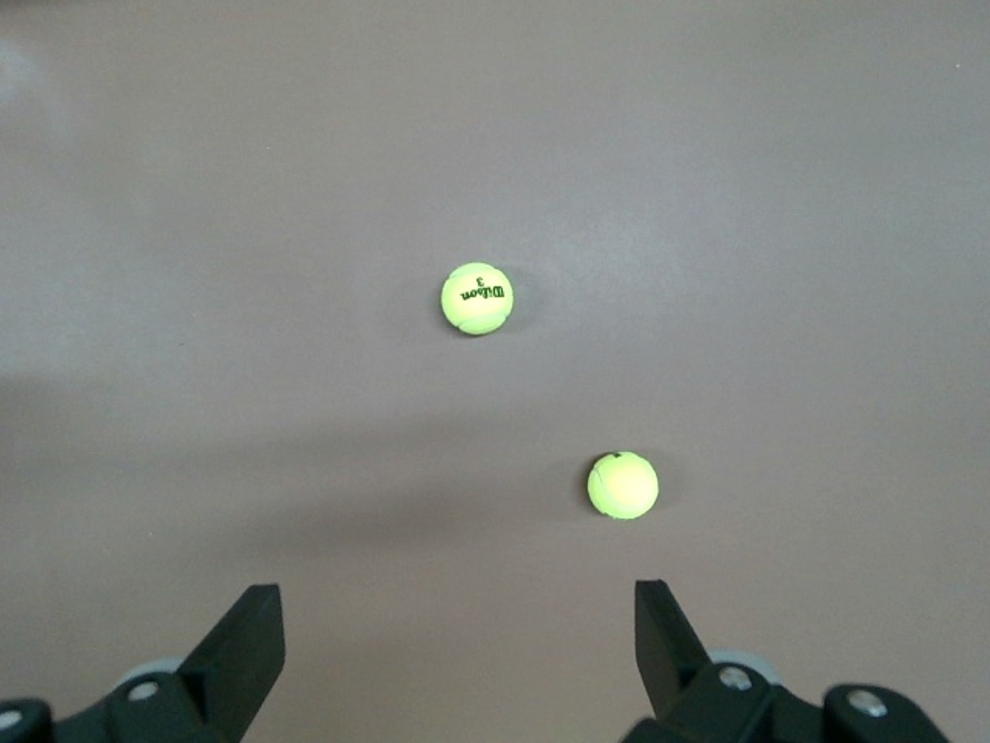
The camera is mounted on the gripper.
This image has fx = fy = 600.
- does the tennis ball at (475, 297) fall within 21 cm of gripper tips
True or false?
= false
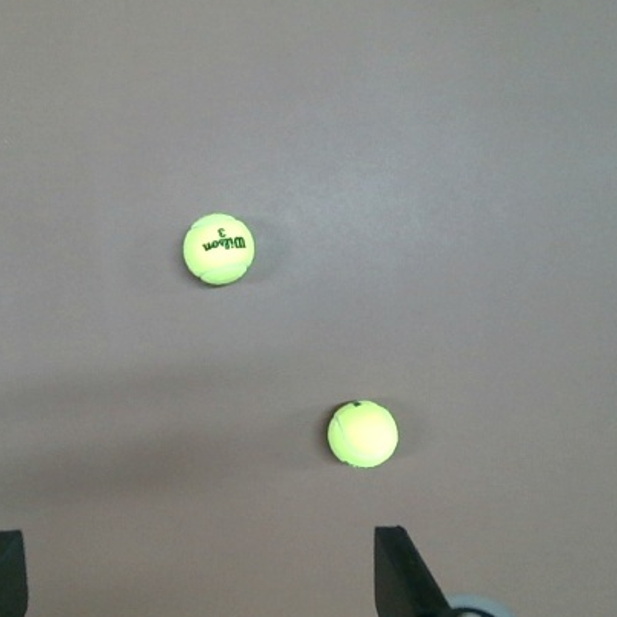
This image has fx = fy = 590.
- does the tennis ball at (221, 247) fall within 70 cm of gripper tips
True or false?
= true
